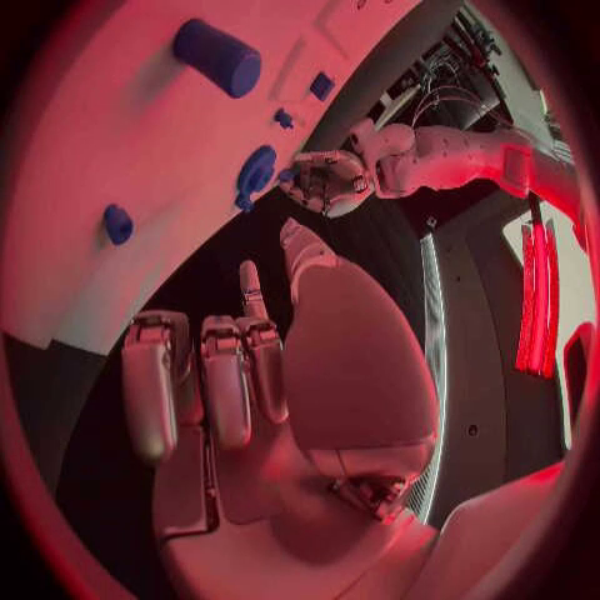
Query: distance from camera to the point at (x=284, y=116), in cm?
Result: 13.9
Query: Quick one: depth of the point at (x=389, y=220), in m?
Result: 1.619
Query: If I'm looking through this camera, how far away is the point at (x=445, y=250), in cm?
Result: 164.4
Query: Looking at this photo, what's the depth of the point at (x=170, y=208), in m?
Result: 0.109
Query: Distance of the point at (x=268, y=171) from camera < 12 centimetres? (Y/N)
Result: N
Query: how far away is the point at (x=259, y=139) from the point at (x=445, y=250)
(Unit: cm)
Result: 251.9
